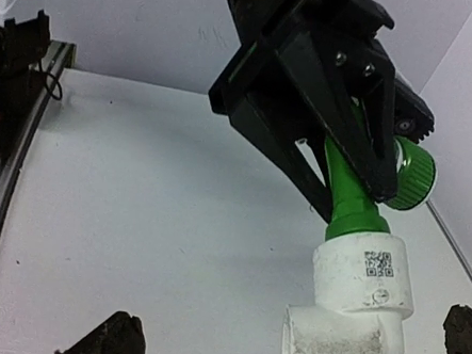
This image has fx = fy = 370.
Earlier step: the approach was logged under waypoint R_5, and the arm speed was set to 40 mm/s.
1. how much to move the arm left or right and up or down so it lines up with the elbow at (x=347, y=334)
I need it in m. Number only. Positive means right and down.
[0.016, 0.013]
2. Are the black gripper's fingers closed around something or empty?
They are closed around a green part.
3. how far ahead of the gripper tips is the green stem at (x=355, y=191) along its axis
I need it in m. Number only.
0.064
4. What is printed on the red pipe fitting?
The fitting is white, with a square code on it.
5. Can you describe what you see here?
A black robot gripper holds a green piece at the top of a white pipe fitting, above a pale, mostly bare surface.
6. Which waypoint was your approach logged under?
The approach was logged under waypoint R_5.
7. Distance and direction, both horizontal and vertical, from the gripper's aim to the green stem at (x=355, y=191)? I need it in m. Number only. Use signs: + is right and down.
[0.024, -0.007]
